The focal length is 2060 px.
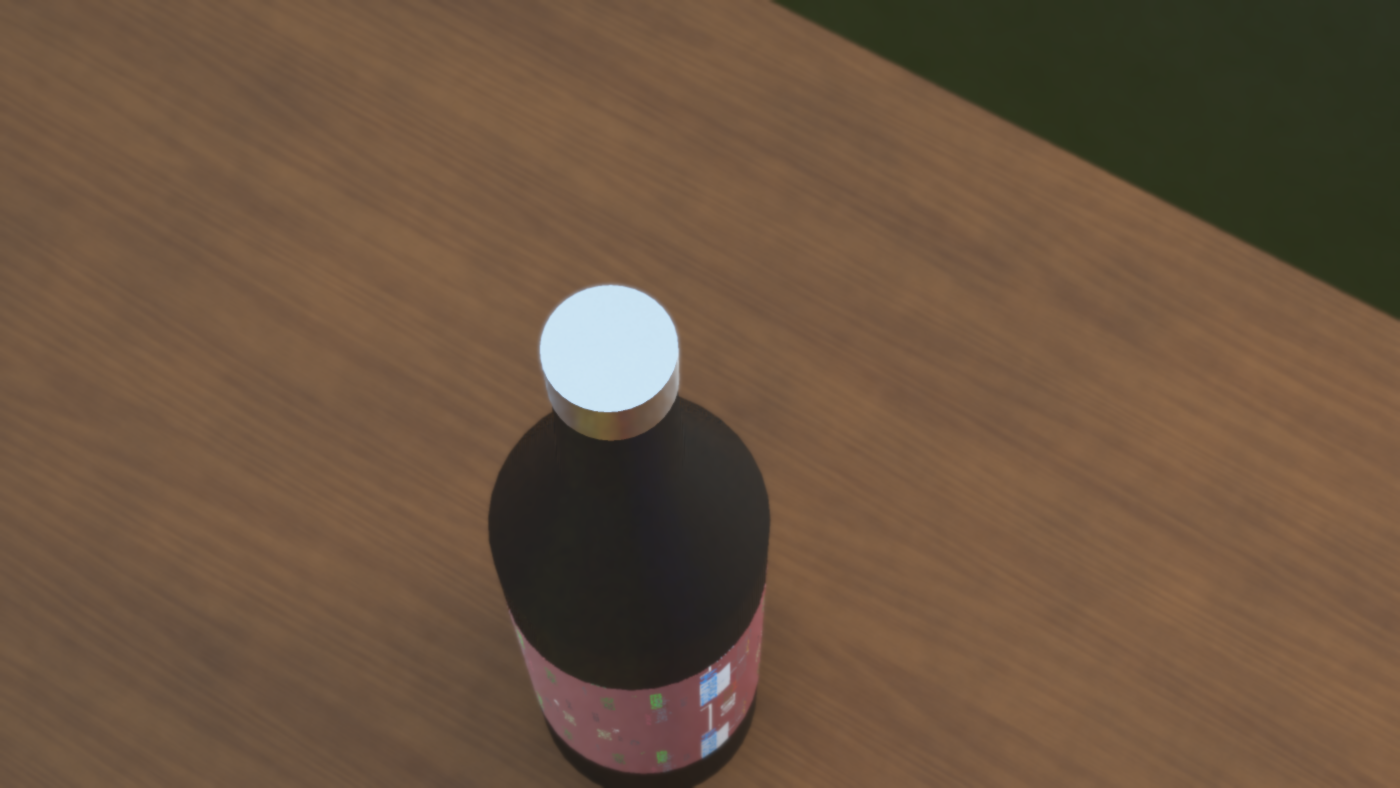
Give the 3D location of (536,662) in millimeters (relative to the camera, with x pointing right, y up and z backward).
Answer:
(-47, -77, -593)

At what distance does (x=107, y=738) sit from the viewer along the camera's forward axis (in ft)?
2.360

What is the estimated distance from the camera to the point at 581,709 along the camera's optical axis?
60.8 centimetres

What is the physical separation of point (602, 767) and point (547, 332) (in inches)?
10.54

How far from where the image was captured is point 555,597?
53.0 centimetres

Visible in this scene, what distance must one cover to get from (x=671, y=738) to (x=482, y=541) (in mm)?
143

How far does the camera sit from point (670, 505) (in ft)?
1.654

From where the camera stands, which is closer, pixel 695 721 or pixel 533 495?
pixel 533 495

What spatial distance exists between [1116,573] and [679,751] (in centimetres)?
18.6

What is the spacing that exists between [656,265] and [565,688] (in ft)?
0.780

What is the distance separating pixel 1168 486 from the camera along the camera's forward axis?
2.469 ft

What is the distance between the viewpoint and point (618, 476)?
47.8 centimetres

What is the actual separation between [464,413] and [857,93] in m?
0.202

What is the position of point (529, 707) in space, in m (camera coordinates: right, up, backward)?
(-0.060, -0.110, -0.723)

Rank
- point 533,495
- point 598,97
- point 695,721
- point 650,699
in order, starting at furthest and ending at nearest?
point 598,97, point 695,721, point 650,699, point 533,495

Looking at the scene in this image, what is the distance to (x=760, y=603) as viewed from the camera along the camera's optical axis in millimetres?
582

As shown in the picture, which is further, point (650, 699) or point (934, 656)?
point (934, 656)

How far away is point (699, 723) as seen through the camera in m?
0.628

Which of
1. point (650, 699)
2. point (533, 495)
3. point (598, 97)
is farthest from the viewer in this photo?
point (598, 97)

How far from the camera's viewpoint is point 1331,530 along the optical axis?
0.746m

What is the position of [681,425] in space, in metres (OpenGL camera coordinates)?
(-0.004, -0.007, -0.486)

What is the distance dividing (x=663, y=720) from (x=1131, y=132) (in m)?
0.703
